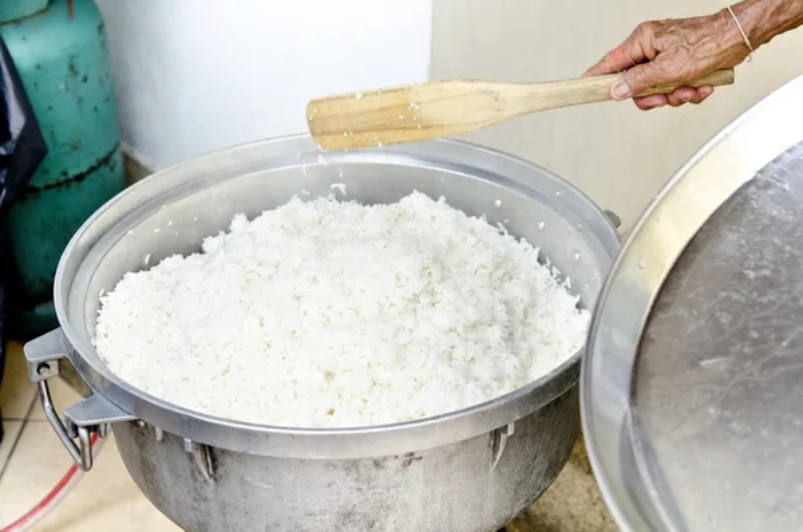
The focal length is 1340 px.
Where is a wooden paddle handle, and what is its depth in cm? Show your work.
Position in the image: (604, 90)
Opposite edges: (526, 98), (732, 77)
Apparent size = √((732 - 526)² + (98 - 77)²) = 207 px
Real size ≈ 18.9 cm
Depth = focal length · real size / apparent size = 1340 · 18.9 / 207 = 122.3 cm
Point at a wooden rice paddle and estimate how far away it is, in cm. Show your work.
Position in the image: (451, 109)
Opposite edges: (307, 121), (732, 77)
Apparent size = √((732 - 307)² + (121 - 77)²) = 427 px
Real size ≈ 39.9 cm
Depth = focal length · real size / apparent size = 1340 · 39.9 / 427 = 125.2 cm
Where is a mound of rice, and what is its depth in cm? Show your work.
Position in the image: (340, 318)
Opposite edges: (99, 330), (585, 314)
Apparent size = √((585 - 99)² + (330 - 314)²) = 486 px
Real size ≈ 47.4 cm
Depth = focal length · real size / apparent size = 1340 · 47.4 / 486 = 130.7 cm
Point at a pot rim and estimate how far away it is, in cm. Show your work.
Position in the image: (319, 436)
Opposite edges: (70, 339), (592, 307)
Apparent size = √((592 - 70)² + (339 - 307)²) = 523 px
Real size ≈ 43.5 cm
Depth = focal length · real size / apparent size = 1340 · 43.5 / 523 = 111.5 cm
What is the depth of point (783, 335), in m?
0.963
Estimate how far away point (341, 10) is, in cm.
171.4
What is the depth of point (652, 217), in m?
1.007
